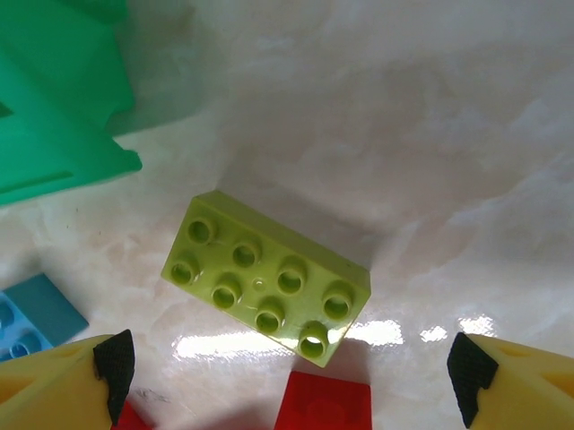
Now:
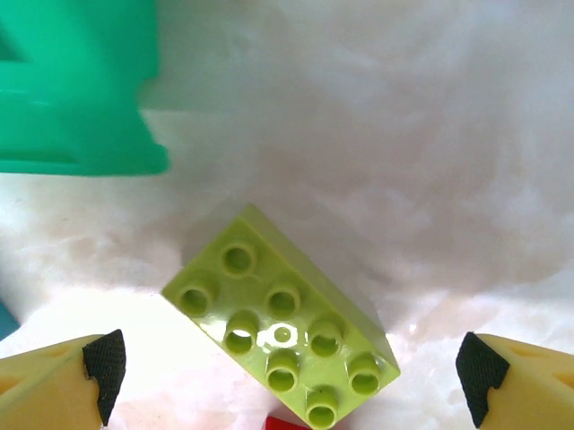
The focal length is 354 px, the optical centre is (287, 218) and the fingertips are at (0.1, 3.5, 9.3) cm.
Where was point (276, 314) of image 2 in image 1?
[243, 267]
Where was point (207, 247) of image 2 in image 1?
[179, 228]
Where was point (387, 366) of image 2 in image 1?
[357, 290]
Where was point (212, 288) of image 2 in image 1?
[190, 260]
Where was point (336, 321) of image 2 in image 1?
[297, 261]
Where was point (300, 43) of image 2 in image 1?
[229, 45]
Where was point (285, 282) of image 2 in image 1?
[241, 239]
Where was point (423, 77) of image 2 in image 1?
[335, 38]
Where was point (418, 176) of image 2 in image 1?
[357, 125]
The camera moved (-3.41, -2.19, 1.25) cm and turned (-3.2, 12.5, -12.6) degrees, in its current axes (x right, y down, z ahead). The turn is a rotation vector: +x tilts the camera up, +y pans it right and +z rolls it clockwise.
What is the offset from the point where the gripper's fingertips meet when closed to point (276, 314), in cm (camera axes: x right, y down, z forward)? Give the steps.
In image 1: (243, 267)
Lens distortion: small
With the camera's turn undone = (243, 267) rotated by (3.2, -12.5, 12.6) degrees = (154, 229)
Parallax in x = 154 - 276 = -122 px
Pixels from centre = 154 - 287 = -133 px
Depth = (focal length * move right - pixels from centre * move ahead) / parallax = (354 * (-3.41) - (-133) * 1.25) / (-122) = (-1207.14 - (-166.25)) / (-122) = -1040.89 / (-122) = 8.5 cm
Right of the camera = (x - centre x) * depth / focal length = (276 - 287) * 8.5 / 354 = -0.3 cm
Down from the camera = (y - centre y) * depth / focal length = (314 - 218) * 8.5 / 354 = 2.3 cm
Offset = (right, down, depth) - fingertips = (-0.3, 2.3, 8.5) - (0.1, 3.5, 9.3) = (-0.4, -1.2, -0.8) cm
If I closed now, would that point be between the fingertips? maybe
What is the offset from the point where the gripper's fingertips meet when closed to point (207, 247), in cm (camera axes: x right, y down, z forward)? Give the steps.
In image 1: (179, 228)
Lens distortion: small
With the camera's turn undone = (179, 228) rotated by (3.2, -12.5, 12.6) degrees = (90, 173)
Parallax in x = 90 - 207 = -117 px
Pixels from centre = 90 - 287 = -197 px
Depth = (focal length * move right - pixels from centre * move ahead) / parallax = (354 * (-3.41) - (-197) * 1.25) / (-117) = (-1207.14 - (-246.25)) / (-117) = -960.89 / (-117) = 8.2 cm
Right of the camera = (x - centre x) * depth / focal length = (207 - 287) * 8.2 / 354 = -1.9 cm
Down from the camera = (y - centre y) * depth / focal length = (247 - 218) * 8.2 / 354 = 0.7 cm
Offset = (right, down, depth) - fingertips = (-1.9, 0.7, 8.2) - (0.1, 3.5, 9.3) = (-2.0, -2.8, -1.1) cm
If I closed now, would that point be between the fingertips? no
